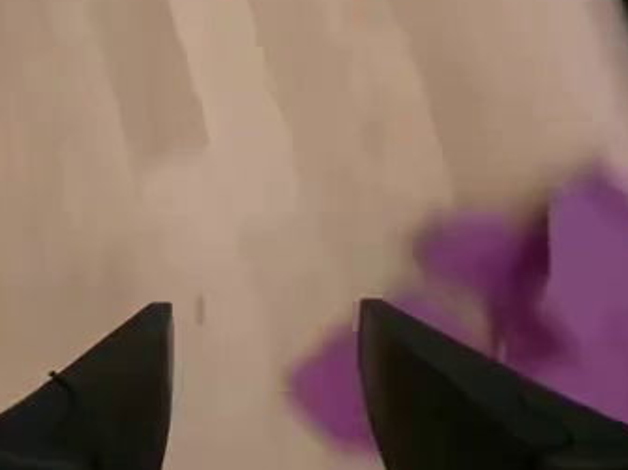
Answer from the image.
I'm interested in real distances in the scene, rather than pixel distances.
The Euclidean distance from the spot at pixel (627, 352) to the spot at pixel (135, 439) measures 37cm.
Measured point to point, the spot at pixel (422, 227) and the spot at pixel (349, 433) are 13cm apart.
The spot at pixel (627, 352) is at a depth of 38cm.
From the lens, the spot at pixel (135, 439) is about 7cm away.
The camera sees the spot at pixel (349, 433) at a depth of 37cm.
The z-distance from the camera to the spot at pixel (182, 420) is 34cm.
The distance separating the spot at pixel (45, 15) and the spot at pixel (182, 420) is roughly 25cm.
